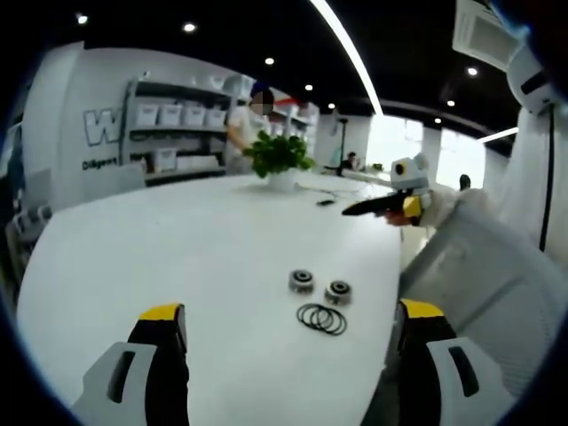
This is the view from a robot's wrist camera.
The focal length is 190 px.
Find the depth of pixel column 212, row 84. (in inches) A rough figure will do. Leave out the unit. 74
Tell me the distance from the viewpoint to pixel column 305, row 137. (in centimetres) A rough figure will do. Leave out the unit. 437
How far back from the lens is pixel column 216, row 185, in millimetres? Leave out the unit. 995
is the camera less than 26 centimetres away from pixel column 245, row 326 yes
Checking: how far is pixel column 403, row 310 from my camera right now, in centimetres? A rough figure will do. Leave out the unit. 8
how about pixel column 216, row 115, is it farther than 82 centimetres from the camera yes
